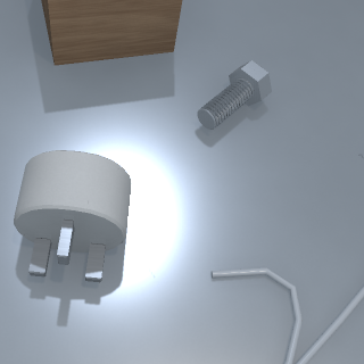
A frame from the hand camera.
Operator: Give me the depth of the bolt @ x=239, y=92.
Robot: 266 millimetres
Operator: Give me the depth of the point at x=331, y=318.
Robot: 227 millimetres
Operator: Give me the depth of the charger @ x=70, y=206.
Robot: 194 millimetres
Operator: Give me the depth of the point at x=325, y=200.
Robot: 257 millimetres
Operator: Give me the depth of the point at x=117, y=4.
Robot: 255 millimetres
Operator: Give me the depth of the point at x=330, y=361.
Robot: 218 millimetres
